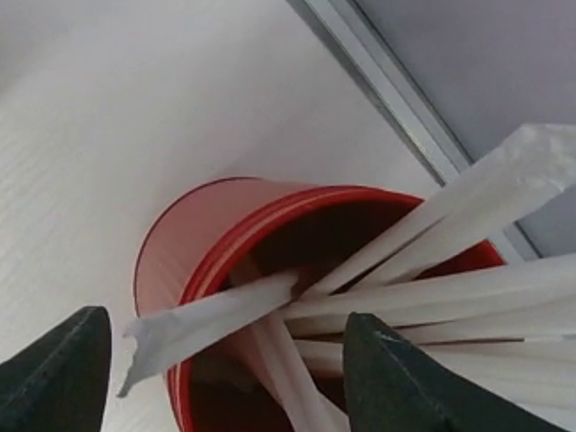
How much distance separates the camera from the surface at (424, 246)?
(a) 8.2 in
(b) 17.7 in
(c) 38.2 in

a

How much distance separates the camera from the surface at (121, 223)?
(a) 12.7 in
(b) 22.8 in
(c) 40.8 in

a

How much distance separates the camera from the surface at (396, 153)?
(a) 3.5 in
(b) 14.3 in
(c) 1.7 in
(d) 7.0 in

b

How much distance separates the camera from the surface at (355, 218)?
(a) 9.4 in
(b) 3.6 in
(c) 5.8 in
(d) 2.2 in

a

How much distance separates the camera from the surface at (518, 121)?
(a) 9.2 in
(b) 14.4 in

b

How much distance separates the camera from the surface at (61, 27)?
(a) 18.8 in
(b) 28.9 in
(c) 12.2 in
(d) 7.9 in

c

